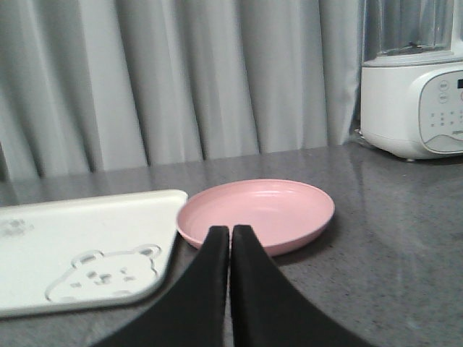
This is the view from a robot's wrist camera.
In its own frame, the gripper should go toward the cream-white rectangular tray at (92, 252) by 6.6 inches to the left and 7.5 inches down.
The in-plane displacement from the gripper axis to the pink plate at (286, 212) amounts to 3.0 inches to the right and 6.5 inches down.
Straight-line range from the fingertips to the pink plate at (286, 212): 14.5 inches.
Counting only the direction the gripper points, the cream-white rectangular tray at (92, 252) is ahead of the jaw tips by 10.6 inches.
